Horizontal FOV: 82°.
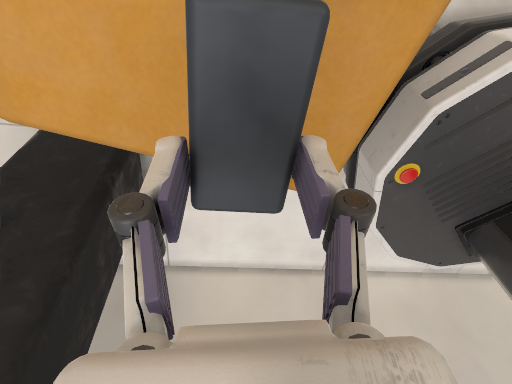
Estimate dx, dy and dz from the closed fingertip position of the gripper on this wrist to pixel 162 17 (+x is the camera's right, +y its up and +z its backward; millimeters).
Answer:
(-67, 127, -93)

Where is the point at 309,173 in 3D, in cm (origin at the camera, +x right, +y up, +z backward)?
(2.2, 0.8, -12.0)

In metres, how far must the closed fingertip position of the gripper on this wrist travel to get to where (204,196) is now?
0.026

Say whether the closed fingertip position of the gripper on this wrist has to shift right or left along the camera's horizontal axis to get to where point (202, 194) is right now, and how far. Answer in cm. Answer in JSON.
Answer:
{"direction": "left", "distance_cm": 2.1}

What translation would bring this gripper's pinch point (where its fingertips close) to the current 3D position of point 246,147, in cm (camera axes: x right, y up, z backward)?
(0.2, 1.1, 0.5)

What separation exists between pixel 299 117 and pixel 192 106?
4.4 centimetres

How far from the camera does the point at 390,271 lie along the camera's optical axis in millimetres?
1224

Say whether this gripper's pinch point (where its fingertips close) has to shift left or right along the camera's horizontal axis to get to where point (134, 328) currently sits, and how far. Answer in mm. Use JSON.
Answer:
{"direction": "left", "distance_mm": 25}

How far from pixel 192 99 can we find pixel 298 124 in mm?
45

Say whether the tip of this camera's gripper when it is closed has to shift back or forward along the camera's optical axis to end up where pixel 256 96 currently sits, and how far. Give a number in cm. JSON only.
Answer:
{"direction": "back", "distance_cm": 2.0}

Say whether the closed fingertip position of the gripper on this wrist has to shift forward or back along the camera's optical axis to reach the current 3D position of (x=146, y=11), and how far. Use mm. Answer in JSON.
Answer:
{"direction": "forward", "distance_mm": 90}

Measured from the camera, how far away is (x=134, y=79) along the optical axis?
0.847ft

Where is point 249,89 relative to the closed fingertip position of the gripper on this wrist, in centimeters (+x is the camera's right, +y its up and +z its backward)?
(0.3, 3.1, 2.2)

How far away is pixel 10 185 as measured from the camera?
0.520 meters

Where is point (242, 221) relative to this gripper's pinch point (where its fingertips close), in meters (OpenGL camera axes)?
(-0.039, -0.107, -0.844)

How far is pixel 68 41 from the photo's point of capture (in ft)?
0.774

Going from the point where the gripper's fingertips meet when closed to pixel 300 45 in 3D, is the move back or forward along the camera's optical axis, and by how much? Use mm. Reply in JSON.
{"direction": "back", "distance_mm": 31}

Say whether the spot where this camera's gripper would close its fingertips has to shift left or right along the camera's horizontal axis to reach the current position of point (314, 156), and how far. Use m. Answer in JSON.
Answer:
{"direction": "right", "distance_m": 0.031}

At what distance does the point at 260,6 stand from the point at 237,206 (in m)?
0.089

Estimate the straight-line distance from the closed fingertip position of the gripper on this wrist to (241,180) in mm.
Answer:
7
